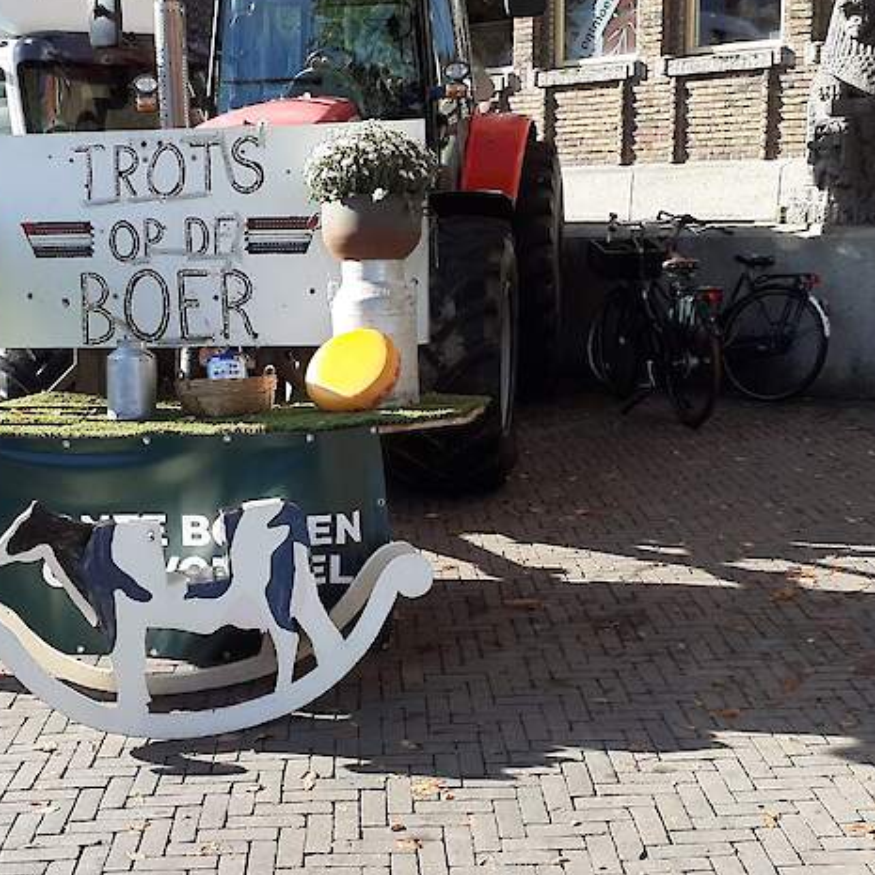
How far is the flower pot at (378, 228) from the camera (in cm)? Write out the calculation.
Endpoints: (319, 229), (425, 226)
True size ≈ 39.5 cm
Size in the image = sqrt((425 - 319)^2 + (229 - 226)^2) = 106 px
Focal length ≈ 1510 px
Depth = focal length * true size / size in the image = 1510 * 39.5 / 106 = 562.7 cm
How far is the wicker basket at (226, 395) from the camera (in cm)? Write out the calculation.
Endpoints: (178, 398), (275, 391)
True size ≈ 36.4 cm
Size in the image = sqrt((275 - 178)^2 + (398 - 391)^2) = 97 px
Depth = focal length * true size / size in the image = 1510 * 36.4 / 97 = 566.6 cm
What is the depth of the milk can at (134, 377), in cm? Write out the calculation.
Endpoints: (129, 335), (129, 420)
True size ≈ 31.7 cm
Size in the image = 420 - 335 = 85 px
Depth = focal length * true size / size in the image = 1510 * 31.7 / 85 = 563.1 cm
